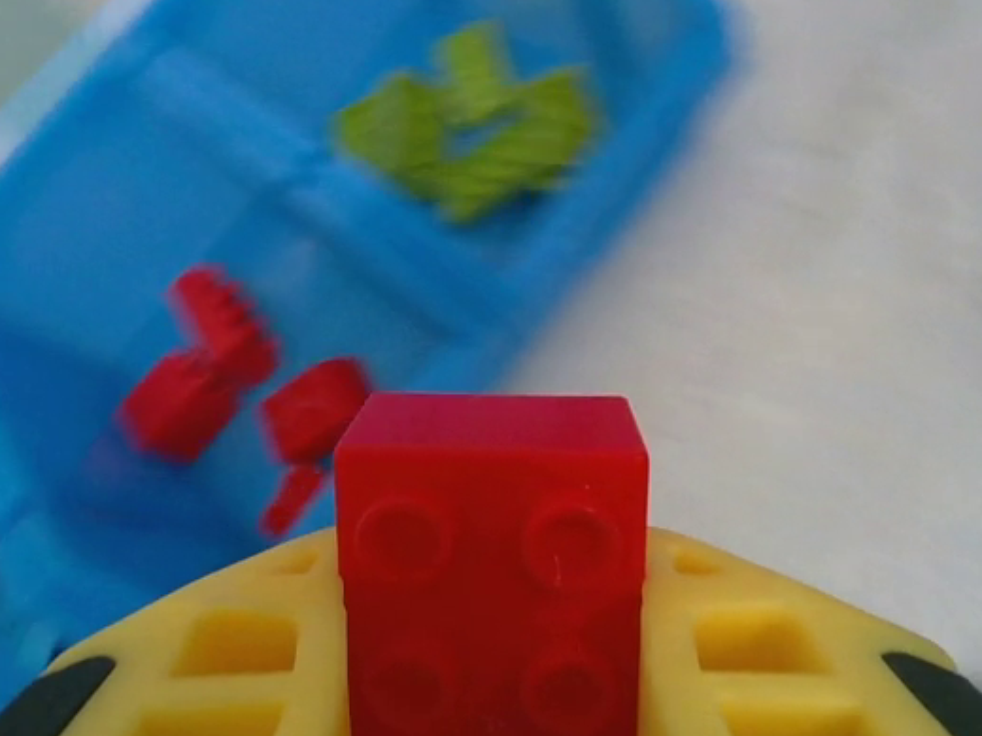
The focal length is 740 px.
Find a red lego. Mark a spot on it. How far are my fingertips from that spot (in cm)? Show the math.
Where the fingertips would meet: pixel (495, 575), depth ~ 9.3 cm
Red lego: pixel (493, 510), depth ~ 6.9 cm
Ahead = object depth - fingertip depth = 6.9 - 9.3 = -2.4 cm
Right of the fingertips ~ 0.0 cm
Down from the fingertips ~ -1.5 cm
Straight-line distance = sqrt(ahead**2 + right**2 + down**2) = sqrt((-2.4)**2 + 0.0**2 + (-1.5)**2) = 2.8 cm
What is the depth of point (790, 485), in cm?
25.8
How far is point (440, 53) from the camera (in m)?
0.405
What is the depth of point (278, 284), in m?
0.394
